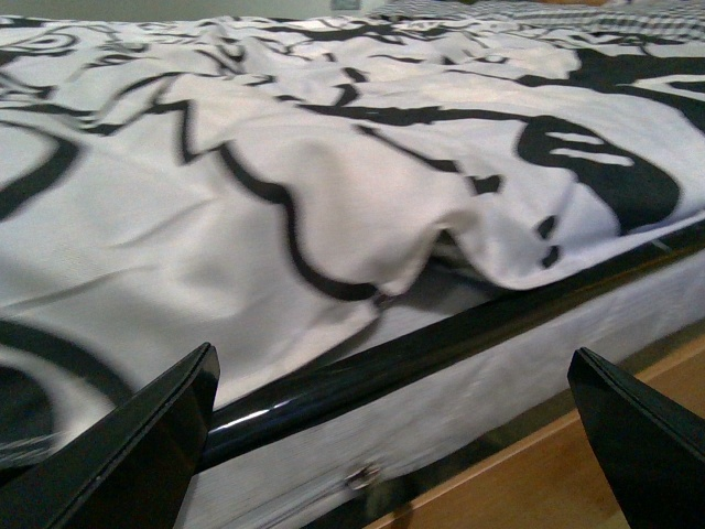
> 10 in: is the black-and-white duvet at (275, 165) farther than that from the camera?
nope
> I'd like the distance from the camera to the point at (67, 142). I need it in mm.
161 mm
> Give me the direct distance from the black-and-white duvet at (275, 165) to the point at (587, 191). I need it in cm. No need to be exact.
15 cm
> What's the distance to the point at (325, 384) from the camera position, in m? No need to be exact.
0.16 m
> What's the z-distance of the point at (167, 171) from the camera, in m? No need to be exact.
0.16 m
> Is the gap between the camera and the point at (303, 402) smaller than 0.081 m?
nope
